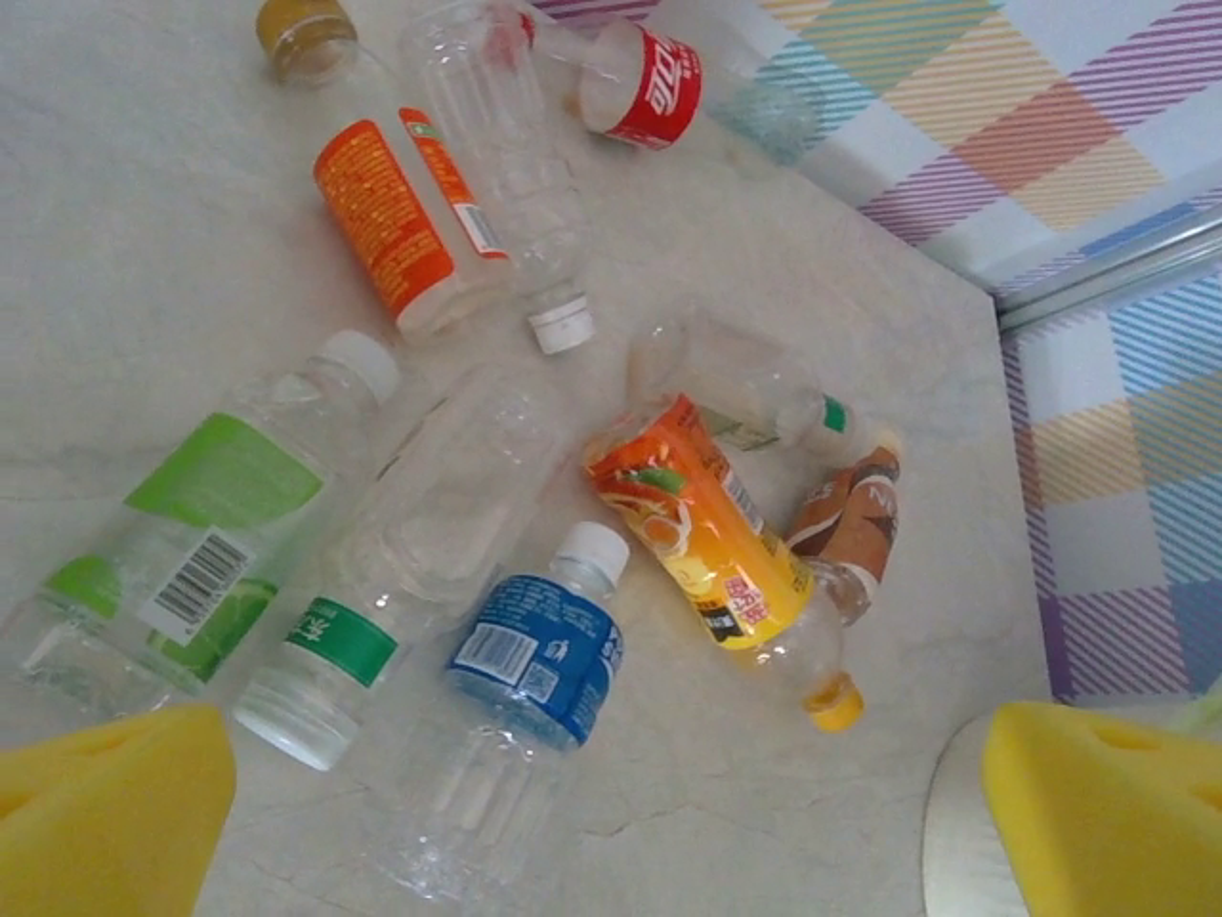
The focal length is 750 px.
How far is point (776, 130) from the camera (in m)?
0.562
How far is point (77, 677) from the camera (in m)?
0.206
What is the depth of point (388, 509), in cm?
27.6
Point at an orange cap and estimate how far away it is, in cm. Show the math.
Location: (833, 707)
Endpoints: (813, 723), (858, 690)
Size in pixels = √((858 − 813)² + (723 − 690)²) = 56 px
Actual size ≈ 3.0 cm
Depth = focal length × actual size ÷ size in pixels = 750 × 3.0 ÷ 56 = 40.2 cm
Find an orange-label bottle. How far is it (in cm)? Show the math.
Location: (669, 478)
Endpoints: (637, 435), (775, 633)
Size in pixels = √((775 − 637)² + (633 − 435)²) = 241 px
Actual size ≈ 12.1 cm
Depth = focal length × actual size ÷ size in pixels = 750 × 12.1 ÷ 241 = 37.7 cm
